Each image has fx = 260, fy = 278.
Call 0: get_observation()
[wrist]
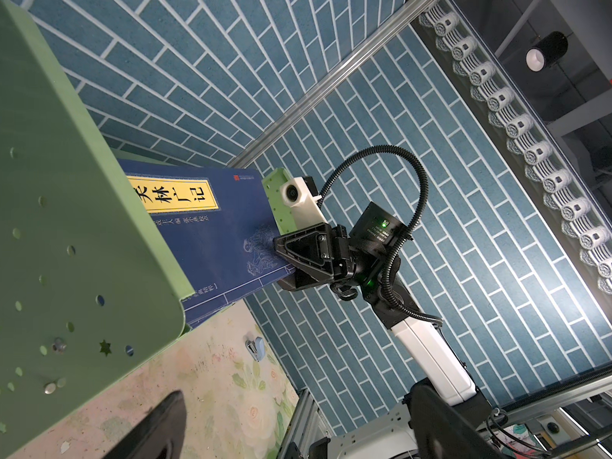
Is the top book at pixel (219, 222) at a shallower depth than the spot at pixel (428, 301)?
yes

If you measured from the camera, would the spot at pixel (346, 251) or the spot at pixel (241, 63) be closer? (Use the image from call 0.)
the spot at pixel (346, 251)

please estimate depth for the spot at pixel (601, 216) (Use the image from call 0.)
0.648 m

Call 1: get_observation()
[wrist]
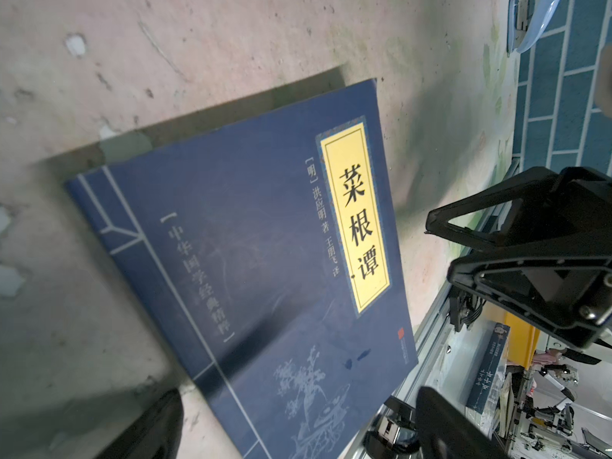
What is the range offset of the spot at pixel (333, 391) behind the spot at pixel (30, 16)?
0.069 m

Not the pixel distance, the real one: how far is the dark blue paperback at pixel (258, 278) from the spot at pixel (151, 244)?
0.039 m

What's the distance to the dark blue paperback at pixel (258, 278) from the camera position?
0.097 m

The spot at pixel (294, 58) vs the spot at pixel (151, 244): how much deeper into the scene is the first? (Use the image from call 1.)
0.048 m

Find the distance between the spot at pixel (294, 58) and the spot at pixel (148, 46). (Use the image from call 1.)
0.061 m

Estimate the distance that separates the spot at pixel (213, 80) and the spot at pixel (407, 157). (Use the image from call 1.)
0.156 m

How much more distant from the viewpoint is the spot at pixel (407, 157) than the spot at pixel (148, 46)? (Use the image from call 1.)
0.126 m

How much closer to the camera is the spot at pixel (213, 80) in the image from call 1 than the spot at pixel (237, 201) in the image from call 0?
0.207 m

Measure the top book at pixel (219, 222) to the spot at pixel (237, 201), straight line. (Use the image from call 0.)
0.045 m

